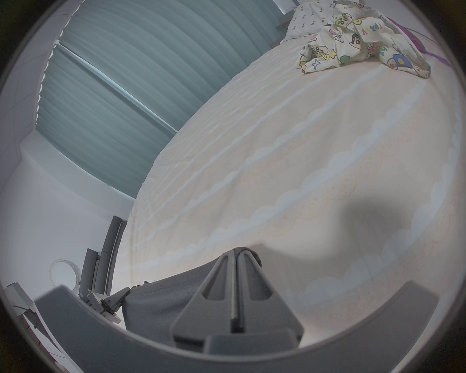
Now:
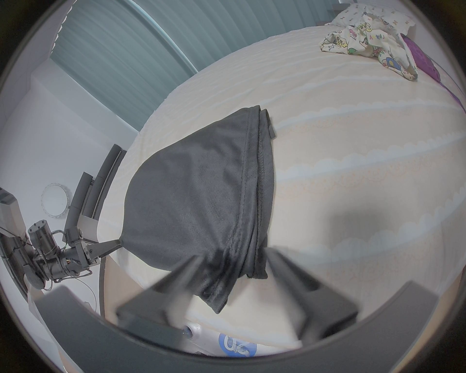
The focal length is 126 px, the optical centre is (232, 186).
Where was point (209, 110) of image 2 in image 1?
[185, 216]
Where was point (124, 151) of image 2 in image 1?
[125, 221]
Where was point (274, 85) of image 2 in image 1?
[269, 165]
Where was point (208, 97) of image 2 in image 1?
[182, 183]
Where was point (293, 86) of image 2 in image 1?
[305, 167]
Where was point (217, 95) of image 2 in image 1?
[191, 181]
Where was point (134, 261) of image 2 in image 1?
out of view
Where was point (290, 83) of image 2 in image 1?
[296, 159]
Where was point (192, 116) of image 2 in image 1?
[169, 218]
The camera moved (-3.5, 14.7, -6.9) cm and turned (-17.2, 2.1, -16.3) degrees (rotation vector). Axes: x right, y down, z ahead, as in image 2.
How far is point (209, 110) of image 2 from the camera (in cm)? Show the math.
In image 1: (185, 216)
Lens distortion: too large to triangulate
Depth ~ 27.6 cm
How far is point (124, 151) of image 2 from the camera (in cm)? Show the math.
In image 1: (125, 221)
Lens distortion: too large to triangulate
Depth ~ 166.6 cm
